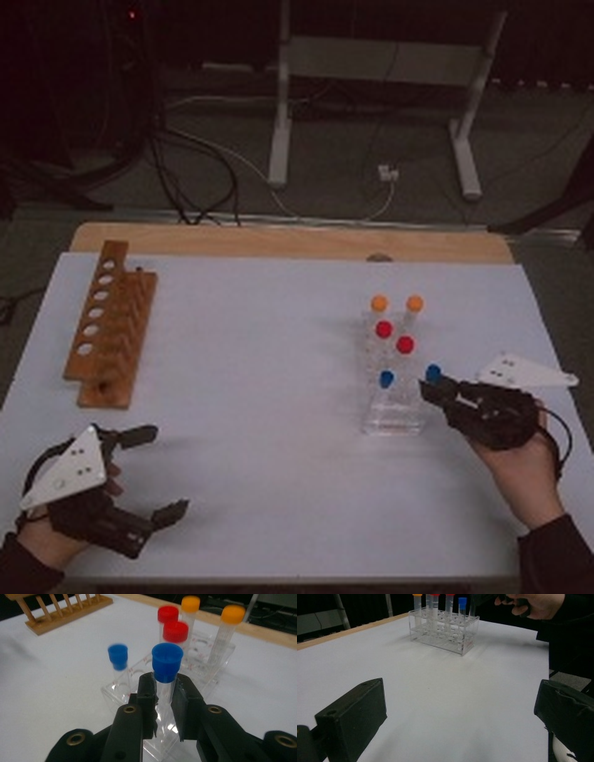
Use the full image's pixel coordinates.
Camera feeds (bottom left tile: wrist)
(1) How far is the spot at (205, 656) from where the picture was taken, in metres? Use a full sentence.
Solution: The camera is separated from the spot at (205, 656) by 0.183 m.
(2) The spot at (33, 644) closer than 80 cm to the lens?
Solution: yep
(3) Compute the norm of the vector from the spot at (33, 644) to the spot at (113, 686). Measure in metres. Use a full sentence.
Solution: Going straight from the spot at (33, 644) to the spot at (113, 686) covers 0.307 m.
